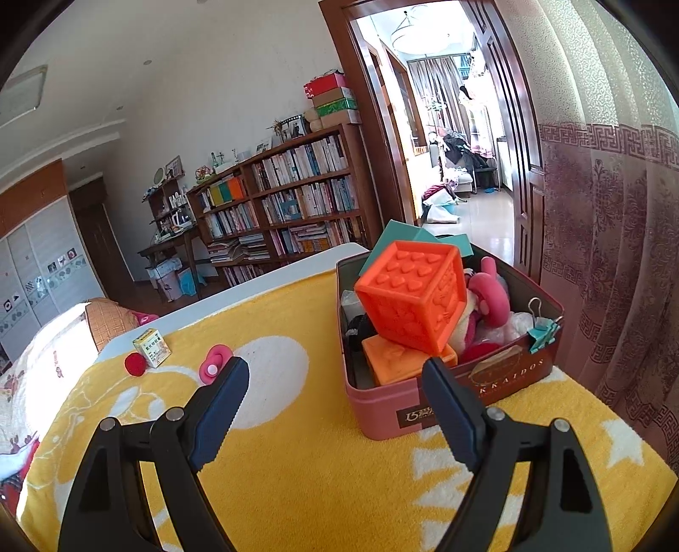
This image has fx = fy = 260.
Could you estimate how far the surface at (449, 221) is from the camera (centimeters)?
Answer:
It's about 272.2 centimeters away.
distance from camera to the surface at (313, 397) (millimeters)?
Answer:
Around 231 millimeters.
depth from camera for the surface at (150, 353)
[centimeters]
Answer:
It's 34.6 centimeters away.
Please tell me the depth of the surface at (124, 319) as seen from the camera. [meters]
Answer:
That's 1.079 meters.
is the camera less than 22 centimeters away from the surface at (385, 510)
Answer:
Yes
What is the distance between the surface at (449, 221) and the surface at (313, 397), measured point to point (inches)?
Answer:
That's roughly 116.9 inches.
